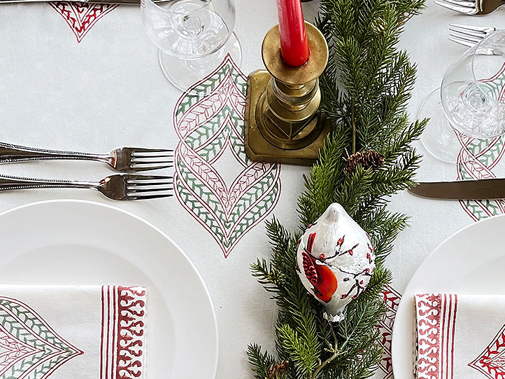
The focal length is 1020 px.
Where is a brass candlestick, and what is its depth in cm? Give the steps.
Location: (287, 104)
Edges: (278, 162), (305, 22)
Size in the image = √((305 − 278)² + (162 − 22)²) = 143 px
Physical size ≈ 12.7 cm
Distance from the camera = focal length × physical size ÷ size in the image = 1020 × 12.7 ÷ 143 = 90.6 cm
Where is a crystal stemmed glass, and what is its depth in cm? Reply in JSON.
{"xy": [483, 91], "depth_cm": 90.9}
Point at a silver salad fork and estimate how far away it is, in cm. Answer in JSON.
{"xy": [110, 158], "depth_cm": 92.8}
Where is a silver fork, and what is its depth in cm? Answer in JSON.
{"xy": [103, 187], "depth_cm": 92.8}
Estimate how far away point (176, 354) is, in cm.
92.1
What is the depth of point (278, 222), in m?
0.94
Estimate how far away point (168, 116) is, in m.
0.94
